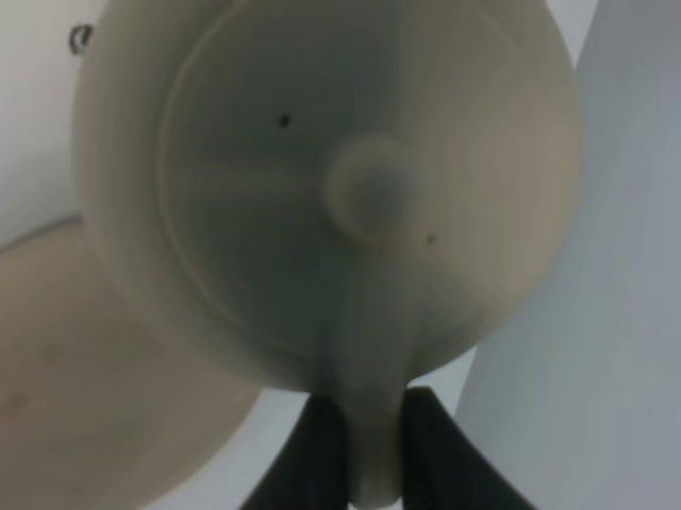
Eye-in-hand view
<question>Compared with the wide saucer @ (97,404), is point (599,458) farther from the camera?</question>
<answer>yes</answer>
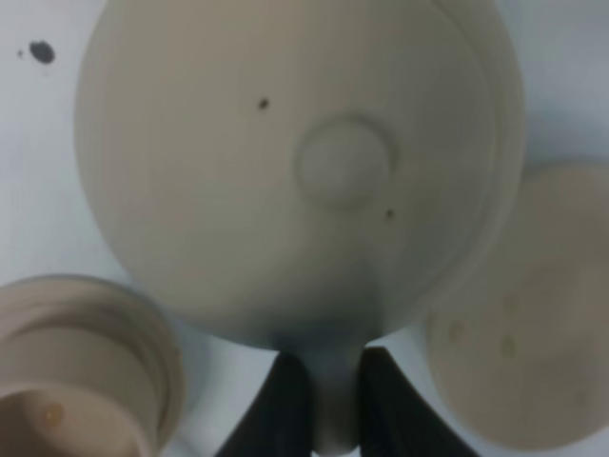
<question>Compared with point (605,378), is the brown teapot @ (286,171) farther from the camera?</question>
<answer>no</answer>
